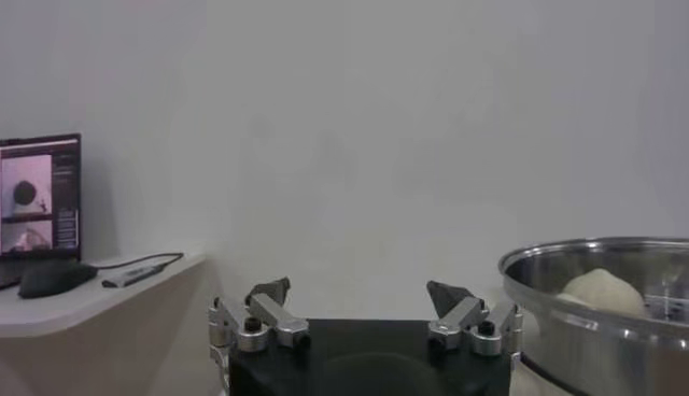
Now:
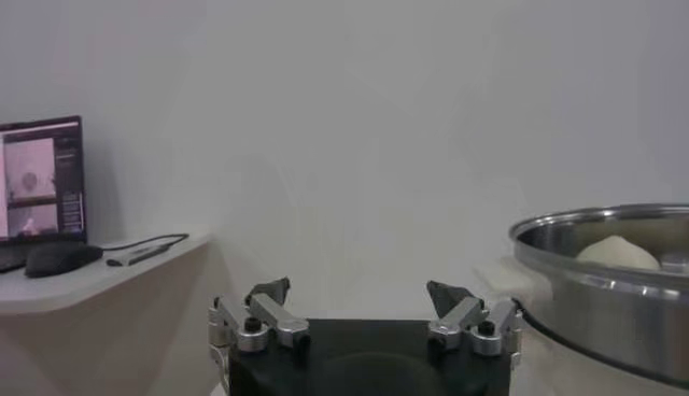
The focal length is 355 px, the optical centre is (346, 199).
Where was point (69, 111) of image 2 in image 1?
[68, 126]
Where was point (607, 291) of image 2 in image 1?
[590, 331]
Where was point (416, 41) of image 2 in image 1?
[411, 68]
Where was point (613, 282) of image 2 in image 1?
[596, 323]
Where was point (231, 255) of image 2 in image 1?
[226, 274]
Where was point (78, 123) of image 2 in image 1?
[77, 140]
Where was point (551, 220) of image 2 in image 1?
[539, 250]
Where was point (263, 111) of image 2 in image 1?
[261, 132]
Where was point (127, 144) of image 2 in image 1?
[125, 161]
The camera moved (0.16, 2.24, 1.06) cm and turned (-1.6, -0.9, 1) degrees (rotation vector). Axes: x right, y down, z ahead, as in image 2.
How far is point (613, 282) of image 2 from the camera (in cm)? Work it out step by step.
Same point in image 1: (596, 323)
Lens distortion: small
Without the rotation = (596, 323) rotated by (1.6, 0.9, -1) degrees = (604, 309)
Shift in y = 309 − 282 = 27 px
Pixels from centre = 309 − 199 = 110 px
Depth = (focal length × move down − pixels from centre × move ahead) ÷ shift = (355 × 2.24 − 110 × 1.06) ÷ 27 = (795.2 − 116.6) ÷ 27 = 678.6 ÷ 27 = 25.1 cm
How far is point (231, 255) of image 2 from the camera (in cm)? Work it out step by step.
Same point in image 1: (226, 274)
Lens distortion: small
Without the rotation = (226, 274) rotated by (1.6, 0.9, -1) degrees = (234, 265)
Shift in y = 265 − 255 = 10 px
Pixels from centre = 265 − 199 = 66 px
Depth = (focal length × move down − pixels from centre × move ahead) ÷ shift = (355 × 2.24 − 66 × 1.06) ÷ 10 = (795.2 − 69.96) ÷ 10 = 725.24 ÷ 10 = 72.5 cm
